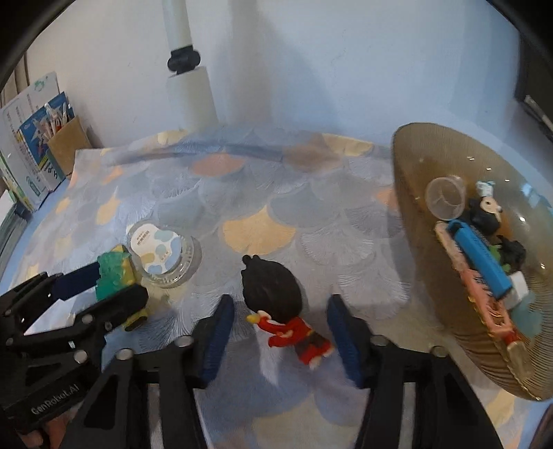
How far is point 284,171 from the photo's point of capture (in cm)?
19.8

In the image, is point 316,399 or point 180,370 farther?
point 316,399

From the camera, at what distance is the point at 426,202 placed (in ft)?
0.529

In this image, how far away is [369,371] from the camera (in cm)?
6.3

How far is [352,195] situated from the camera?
184mm

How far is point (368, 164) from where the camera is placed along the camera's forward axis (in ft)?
0.649

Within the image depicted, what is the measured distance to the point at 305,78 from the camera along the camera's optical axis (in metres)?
0.201

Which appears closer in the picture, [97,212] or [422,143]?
[422,143]

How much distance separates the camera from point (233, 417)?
0.091 metres

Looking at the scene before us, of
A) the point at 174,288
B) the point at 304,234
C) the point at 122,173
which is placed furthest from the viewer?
the point at 122,173

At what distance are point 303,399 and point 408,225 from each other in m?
0.112

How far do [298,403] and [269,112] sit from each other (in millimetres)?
310

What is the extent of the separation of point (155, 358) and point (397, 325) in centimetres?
13.7

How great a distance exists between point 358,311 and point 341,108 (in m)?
0.238

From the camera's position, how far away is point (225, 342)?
0.313ft

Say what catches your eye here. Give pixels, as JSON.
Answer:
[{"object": "ribbed amber glass bowl", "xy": [415, 193]}]

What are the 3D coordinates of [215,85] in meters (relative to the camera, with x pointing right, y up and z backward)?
(-0.087, 0.218, -0.224)

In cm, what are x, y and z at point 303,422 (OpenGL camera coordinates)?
(1.4, -10.0, -8.8)
